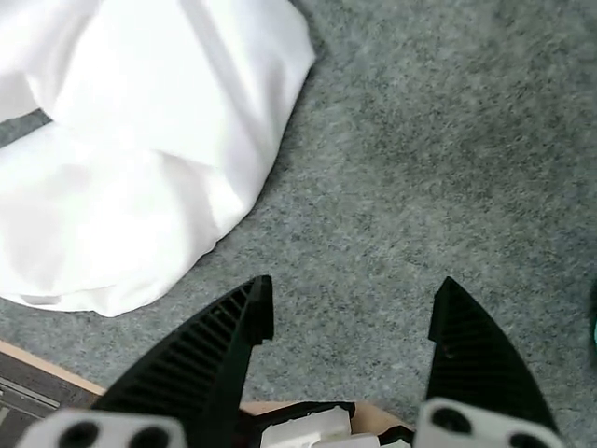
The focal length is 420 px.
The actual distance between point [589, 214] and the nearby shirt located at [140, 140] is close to 21 cm.
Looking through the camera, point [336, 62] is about 17 cm away.
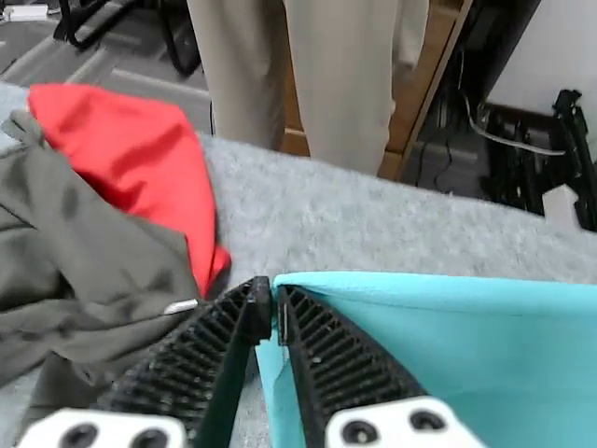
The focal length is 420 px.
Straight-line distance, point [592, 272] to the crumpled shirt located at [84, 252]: 36 cm.
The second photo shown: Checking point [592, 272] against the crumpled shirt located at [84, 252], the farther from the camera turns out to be point [592, 272].
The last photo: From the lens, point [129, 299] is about 24 cm away.
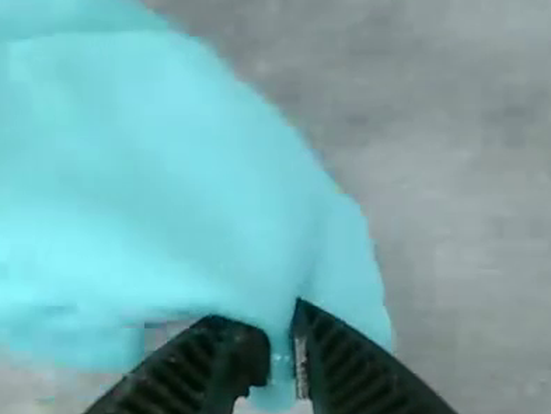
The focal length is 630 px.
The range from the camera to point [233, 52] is 23 cm.
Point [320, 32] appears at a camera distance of 23 cm.
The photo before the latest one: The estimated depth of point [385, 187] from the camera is 37 cm.
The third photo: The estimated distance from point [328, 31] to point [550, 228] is 11 cm.
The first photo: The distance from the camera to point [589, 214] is 21 cm.
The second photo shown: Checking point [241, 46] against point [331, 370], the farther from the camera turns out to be point [241, 46].
